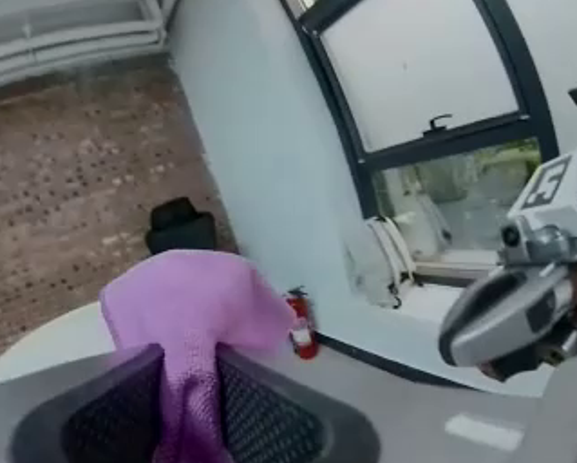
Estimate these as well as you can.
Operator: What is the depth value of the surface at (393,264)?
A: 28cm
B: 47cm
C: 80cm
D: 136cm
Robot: D
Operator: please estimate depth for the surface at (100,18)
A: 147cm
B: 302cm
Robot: A
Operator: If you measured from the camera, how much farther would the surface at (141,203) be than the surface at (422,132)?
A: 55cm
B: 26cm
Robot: A
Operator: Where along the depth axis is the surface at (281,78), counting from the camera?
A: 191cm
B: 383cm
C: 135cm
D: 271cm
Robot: C
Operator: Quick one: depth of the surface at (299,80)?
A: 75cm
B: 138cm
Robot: B
